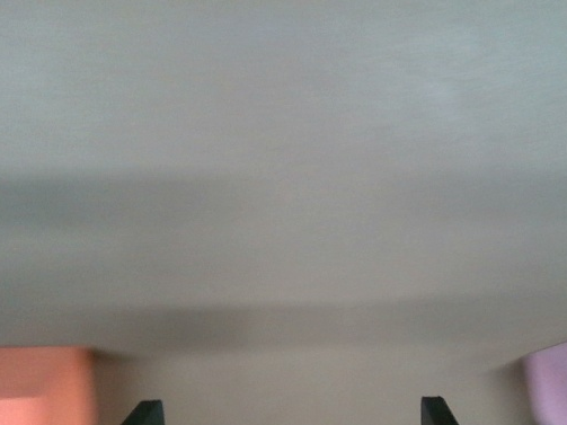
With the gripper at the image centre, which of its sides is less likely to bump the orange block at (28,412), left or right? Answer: Right
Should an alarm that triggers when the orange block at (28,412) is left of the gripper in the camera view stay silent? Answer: No
